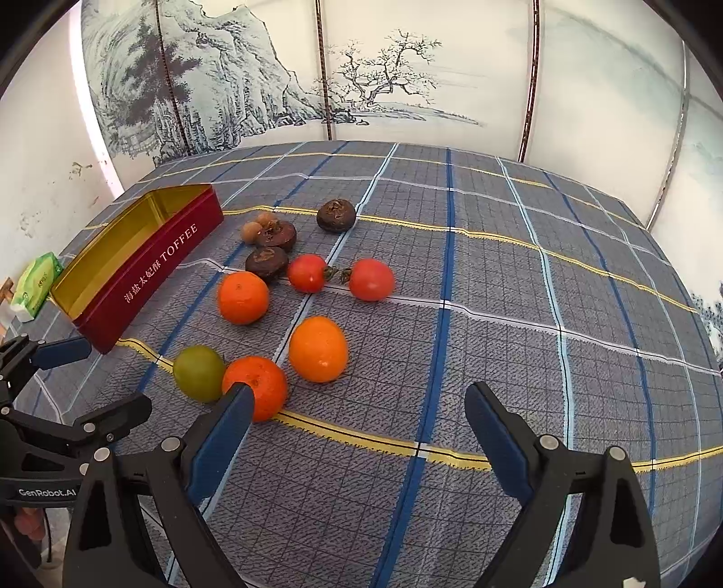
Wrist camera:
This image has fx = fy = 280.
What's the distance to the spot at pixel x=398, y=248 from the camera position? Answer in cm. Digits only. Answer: 25.9
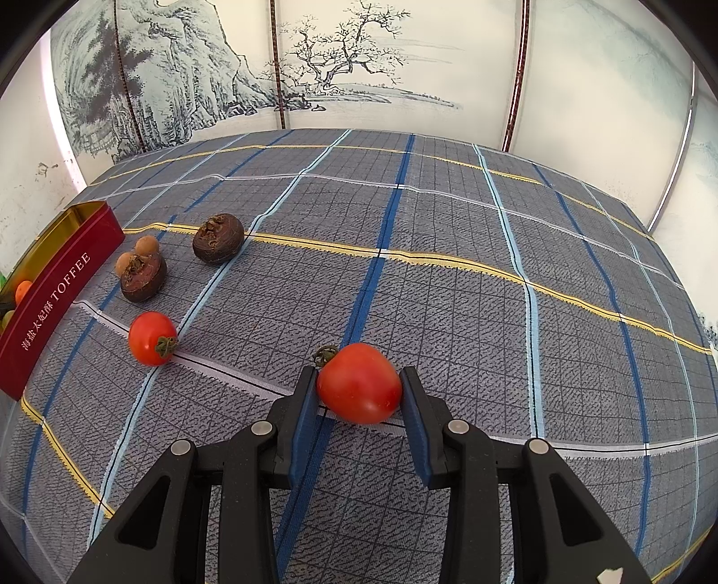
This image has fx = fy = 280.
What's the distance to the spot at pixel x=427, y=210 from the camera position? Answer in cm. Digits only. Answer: 22.4
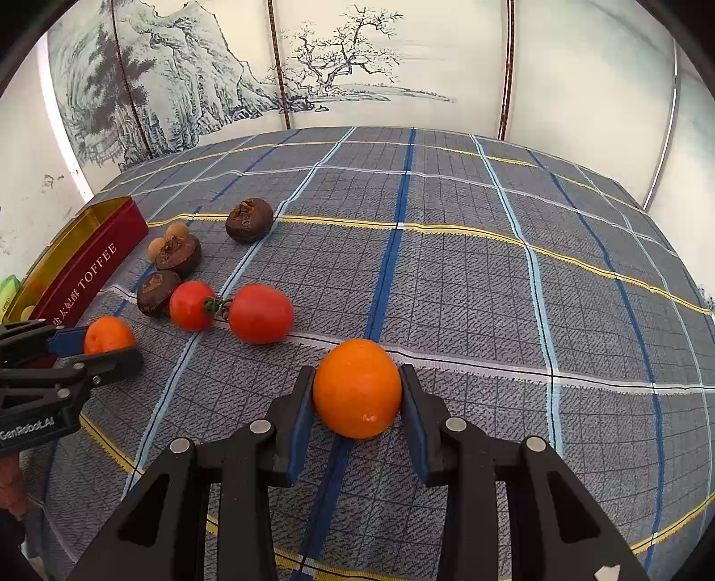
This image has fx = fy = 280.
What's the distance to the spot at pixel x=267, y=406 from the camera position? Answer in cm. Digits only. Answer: 12.2
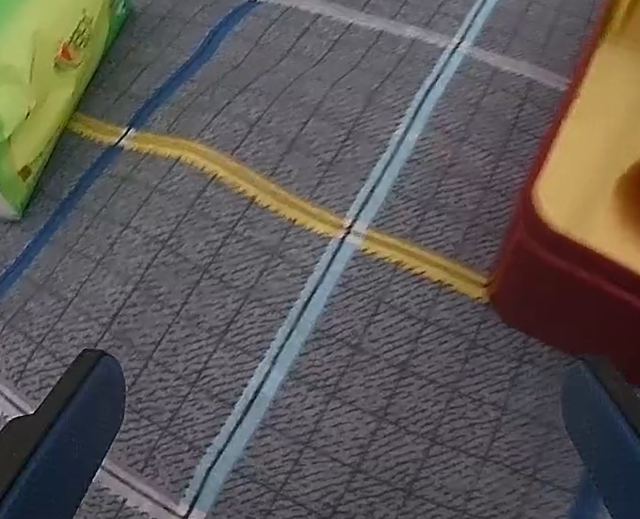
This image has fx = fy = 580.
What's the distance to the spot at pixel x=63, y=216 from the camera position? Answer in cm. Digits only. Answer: 20.5
